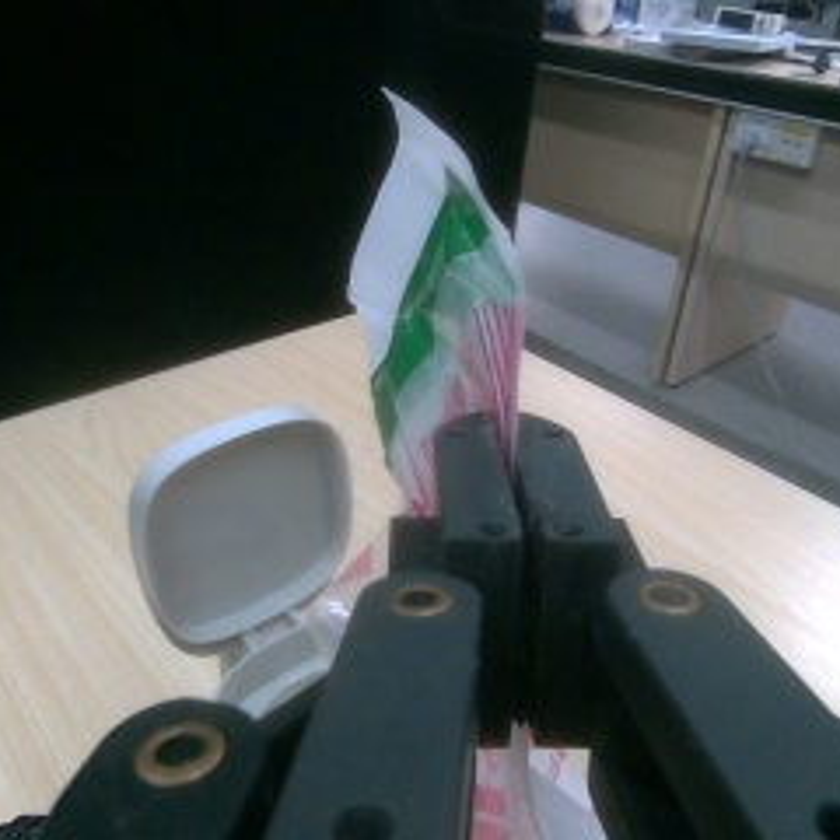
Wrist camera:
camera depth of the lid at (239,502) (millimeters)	241
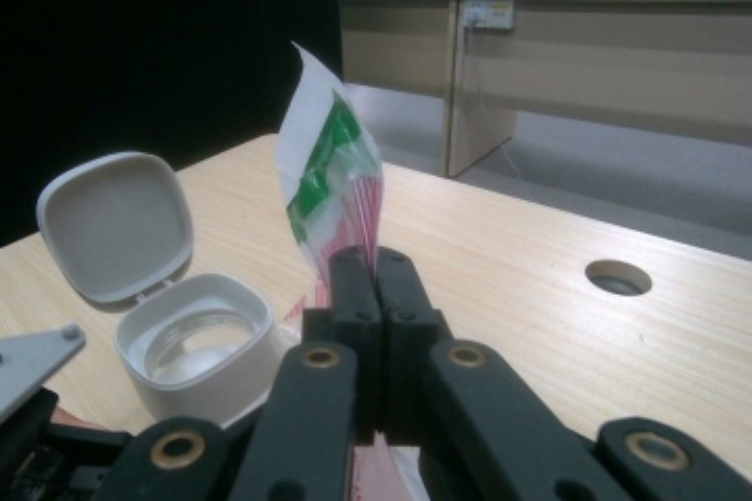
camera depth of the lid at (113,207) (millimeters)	237
